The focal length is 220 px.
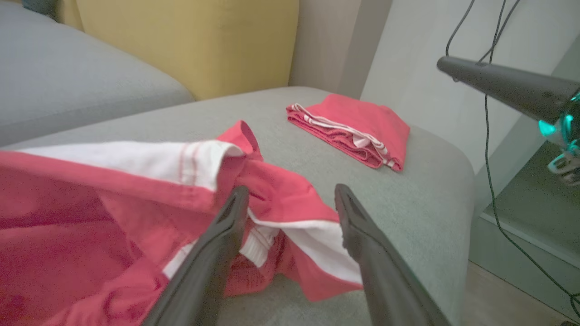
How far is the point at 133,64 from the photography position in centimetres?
66.5

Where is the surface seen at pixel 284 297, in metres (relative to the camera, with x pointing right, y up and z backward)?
(-0.004, -0.093, -0.163)

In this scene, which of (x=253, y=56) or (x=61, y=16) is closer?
(x=253, y=56)

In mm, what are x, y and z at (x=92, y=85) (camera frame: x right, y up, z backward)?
(-430, 190, -462)

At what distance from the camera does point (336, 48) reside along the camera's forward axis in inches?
26.13

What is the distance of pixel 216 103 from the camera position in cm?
42.6

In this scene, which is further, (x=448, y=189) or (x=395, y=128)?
(x=395, y=128)

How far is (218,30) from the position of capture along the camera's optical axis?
0.51 m

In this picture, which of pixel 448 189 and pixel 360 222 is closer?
pixel 360 222

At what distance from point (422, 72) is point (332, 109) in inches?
22.41

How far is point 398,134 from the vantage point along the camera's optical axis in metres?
0.38

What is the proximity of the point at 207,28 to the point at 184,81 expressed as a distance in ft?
0.59

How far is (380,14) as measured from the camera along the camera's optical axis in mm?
693

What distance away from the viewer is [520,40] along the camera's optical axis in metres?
0.57

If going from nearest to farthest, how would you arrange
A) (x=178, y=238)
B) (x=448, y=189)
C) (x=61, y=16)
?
(x=178, y=238)
(x=448, y=189)
(x=61, y=16)

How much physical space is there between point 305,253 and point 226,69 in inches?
22.34

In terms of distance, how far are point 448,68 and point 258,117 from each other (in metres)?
0.30

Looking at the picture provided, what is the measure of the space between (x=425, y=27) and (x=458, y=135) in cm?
37.8

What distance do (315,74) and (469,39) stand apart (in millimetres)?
476

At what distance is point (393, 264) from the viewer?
0.07 m

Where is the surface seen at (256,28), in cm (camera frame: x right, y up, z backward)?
(-8.6, 36.9, -55.7)

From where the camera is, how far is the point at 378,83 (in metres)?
0.85

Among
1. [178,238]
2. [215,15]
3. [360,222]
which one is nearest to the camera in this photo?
[360,222]
